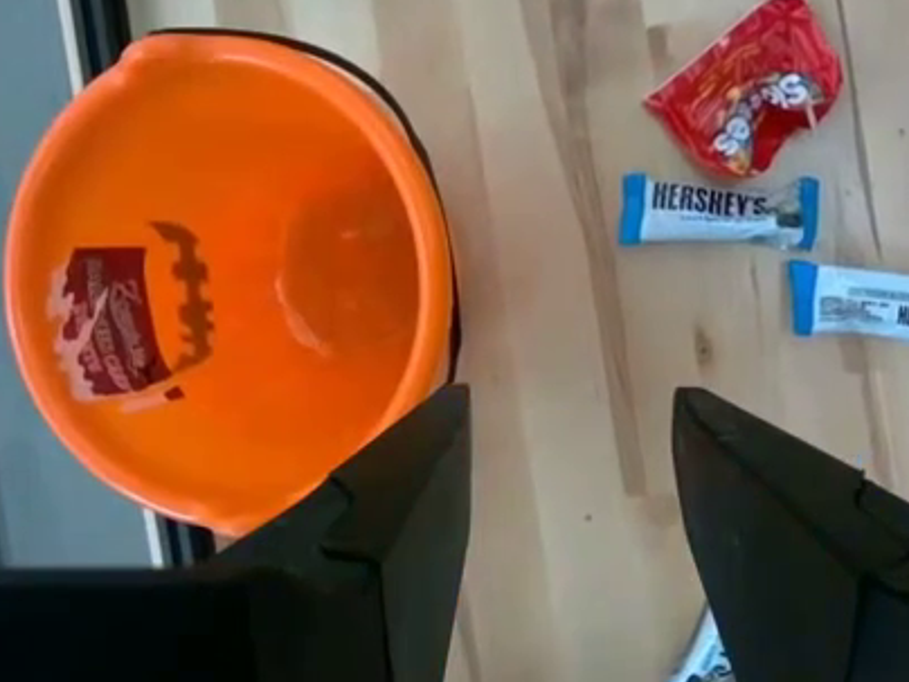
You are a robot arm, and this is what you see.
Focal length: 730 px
Q1. With the orange basket at column 235, row 284 as the fixed target, is the red crinkly candy packet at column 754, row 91 moved down or up in the image?
A1. down

Q2. For the orange basket at column 235, row 284 to end up at the red crinkly candy packet, does it shift right or left?
A2. right

